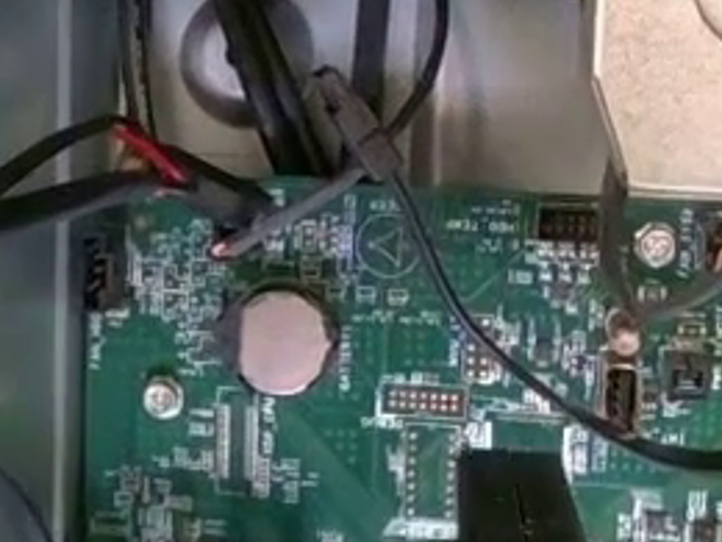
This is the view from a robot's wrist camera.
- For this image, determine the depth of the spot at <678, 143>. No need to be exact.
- Around 12 cm.
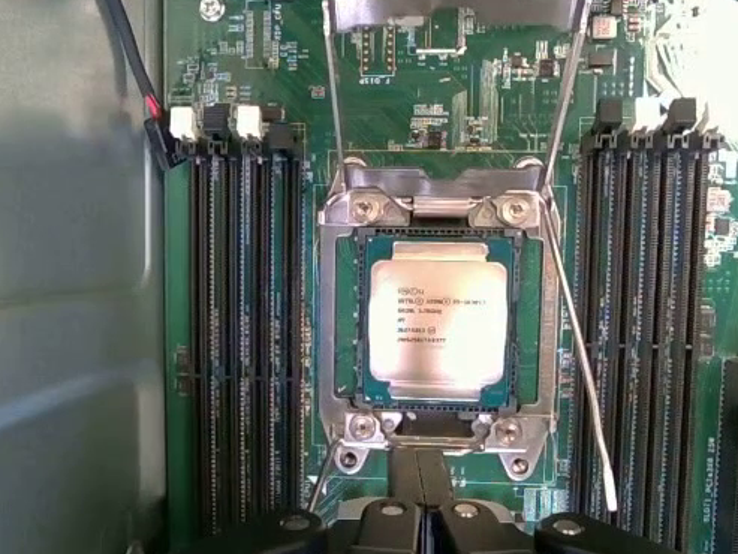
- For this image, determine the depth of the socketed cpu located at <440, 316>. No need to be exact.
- Around 18 cm.
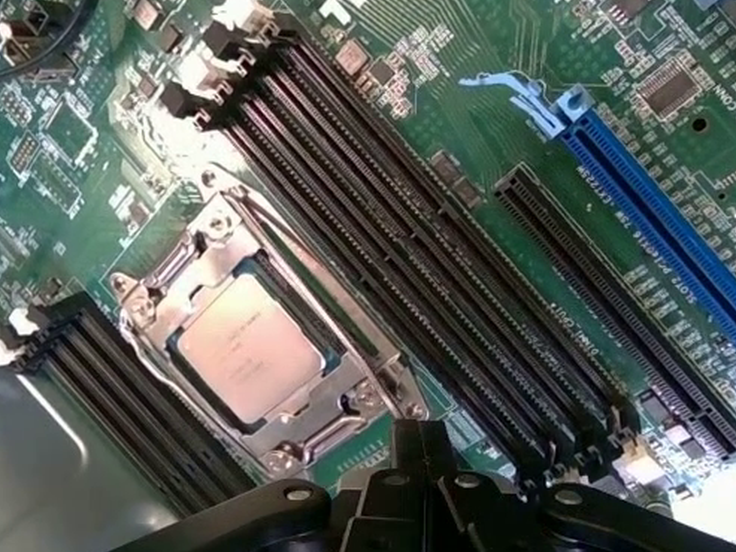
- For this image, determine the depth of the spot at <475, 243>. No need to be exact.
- Around 15 cm.
